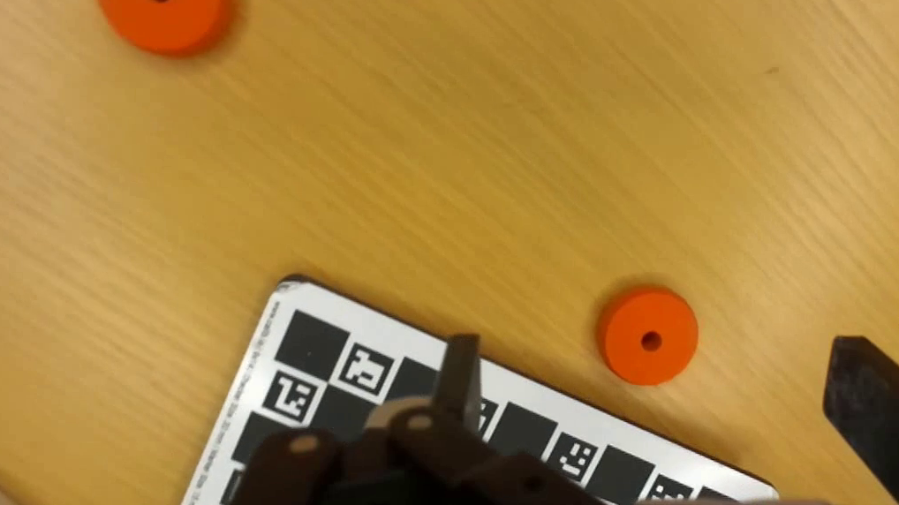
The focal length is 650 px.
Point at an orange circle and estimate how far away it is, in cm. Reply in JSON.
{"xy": [649, 362], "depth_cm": 23.4}
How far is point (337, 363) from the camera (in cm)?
22.1
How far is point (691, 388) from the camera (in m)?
0.25
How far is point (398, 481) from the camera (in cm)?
11.0
